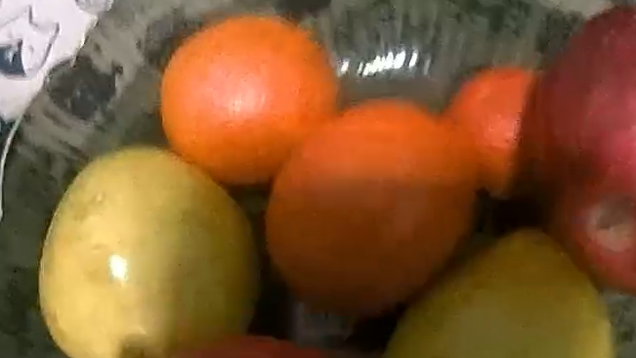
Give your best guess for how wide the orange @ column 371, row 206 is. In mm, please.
49 millimetres
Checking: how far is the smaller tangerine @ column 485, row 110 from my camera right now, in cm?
17.3 centimetres
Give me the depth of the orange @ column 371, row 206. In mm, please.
151 millimetres
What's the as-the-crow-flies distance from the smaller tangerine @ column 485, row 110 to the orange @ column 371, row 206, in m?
0.055 metres
